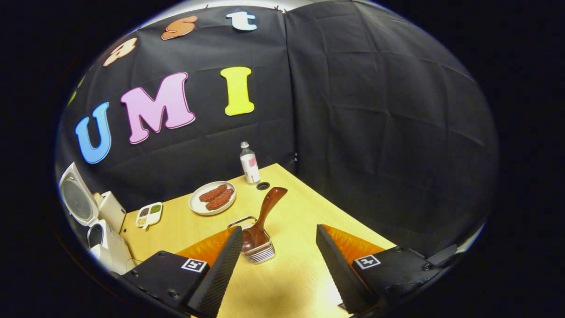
| direct distance the surface at 266,137–the surface at 216,117 (inches) | 13.2 |
| more remote of the surface at 355,168 and the chopstick holder at 257,250 | surface at 355,168 |
| the surface at 214,99/the surface at 296,257 closer to camera | surface at 296,257 |
| measured depth of the surface at 359,163 (inches) | 30.0 |
| the surface at 266,137 z distance from camera (inches) | 35.3 |
| estimated depth of the surface at 216,117 (inches) | 26.5 |
| the surface at 295,117 camera distance (inches) | 38.6 |
